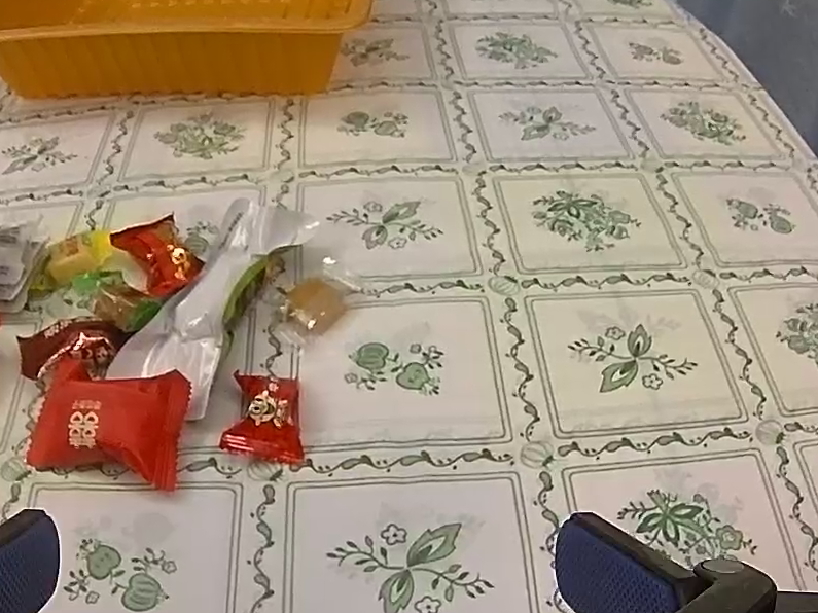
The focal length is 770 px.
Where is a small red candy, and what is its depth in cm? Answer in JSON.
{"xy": [265, 416], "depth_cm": 27.9}
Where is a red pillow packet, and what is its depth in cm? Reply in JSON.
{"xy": [106, 428], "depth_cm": 27.0}
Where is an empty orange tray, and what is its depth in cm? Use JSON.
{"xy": [166, 50], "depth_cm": 42.4}
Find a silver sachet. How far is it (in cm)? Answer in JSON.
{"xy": [209, 313], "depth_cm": 30.9}
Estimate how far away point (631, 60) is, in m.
0.458
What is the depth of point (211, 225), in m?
0.375
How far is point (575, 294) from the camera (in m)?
0.325
